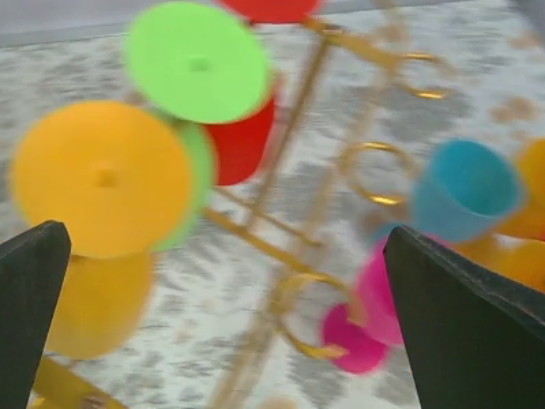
Depth-wise, which is further back, the point at x=115, y=199 or the point at x=177, y=38? Tell me briefly. The point at x=177, y=38, it's more distant.
Need depth of the point at x=363, y=304 from the camera. Tell me briefly. I'd say 0.435 meters.
The point at x=480, y=44 is it farther from camera than the point at x=286, y=301? yep
